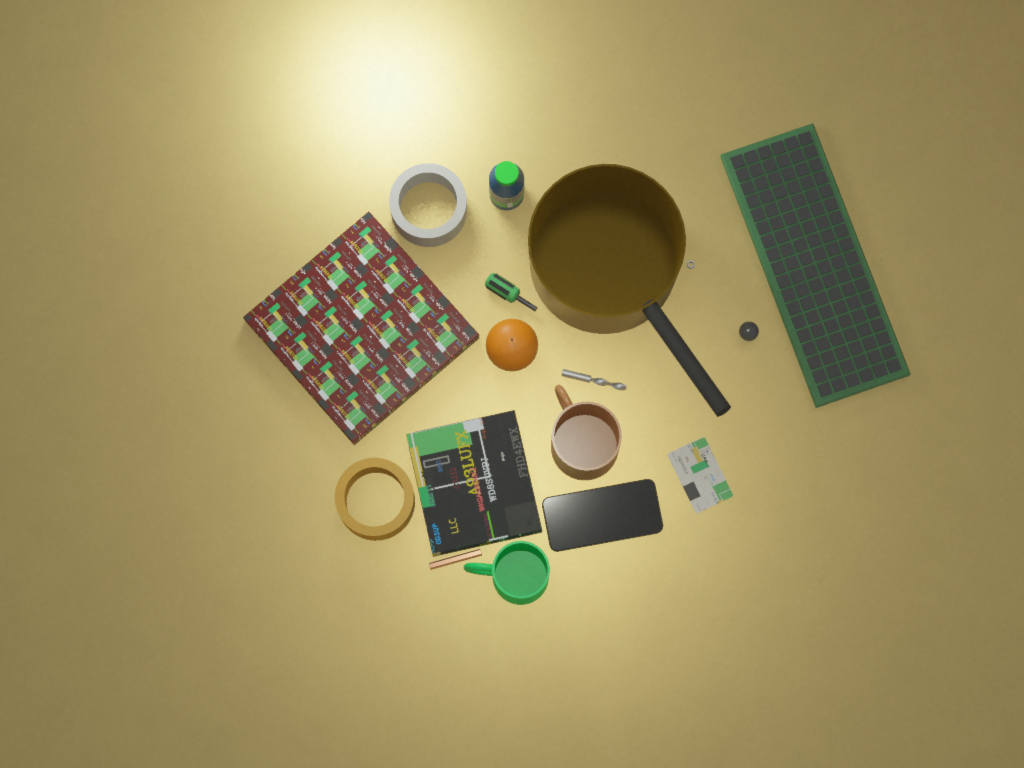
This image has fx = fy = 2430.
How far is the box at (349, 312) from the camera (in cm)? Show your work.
Physical span ≈ 22.2 cm
Endpoints: (307, 263), (417, 391)
Span in pixels = sqrt((417 - 307)^2 + (391 - 263)^2) = 169 px
Depth = focal length * physical span / span in pixels = 2430 * 22.2 / 169 = 319.2 cm
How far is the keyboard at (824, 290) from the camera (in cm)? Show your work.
Physical span ≈ 35.7 cm
Endpoints: (767, 139), (863, 391)
Span in pixels = sqrt((863 - 767)^2 + (391 - 139)^2) = 270 px
Depth = focal length * physical span / span in pixels = 2430 * 35.7 / 270 = 321.3 cm
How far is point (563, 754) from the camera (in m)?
3.06
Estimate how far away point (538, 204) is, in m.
3.08
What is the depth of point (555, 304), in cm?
309.3
